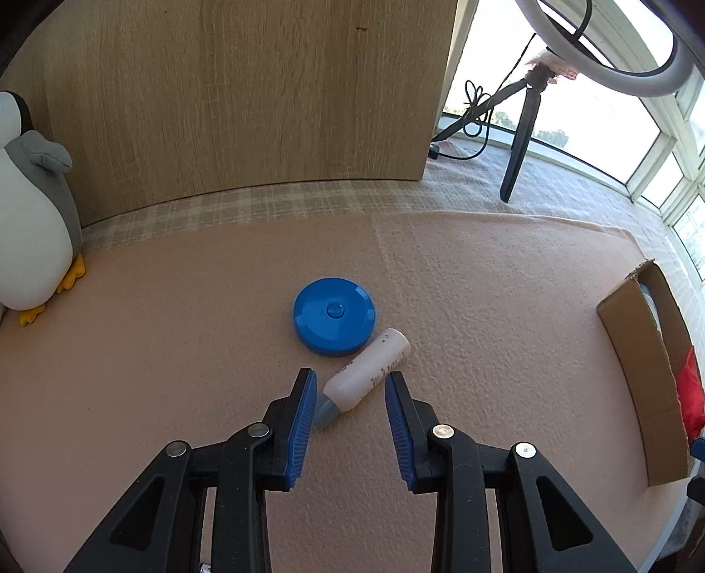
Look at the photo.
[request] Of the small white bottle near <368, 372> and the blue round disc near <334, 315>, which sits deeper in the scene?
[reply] The blue round disc
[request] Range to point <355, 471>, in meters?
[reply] 0.127 meters
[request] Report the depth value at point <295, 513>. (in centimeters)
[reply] 11.0 centimeters
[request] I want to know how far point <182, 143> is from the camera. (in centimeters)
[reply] 18.7 centimeters
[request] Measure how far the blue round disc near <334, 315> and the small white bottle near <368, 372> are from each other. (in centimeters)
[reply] 4.1 centimeters
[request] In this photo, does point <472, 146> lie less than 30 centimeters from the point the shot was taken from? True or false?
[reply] False
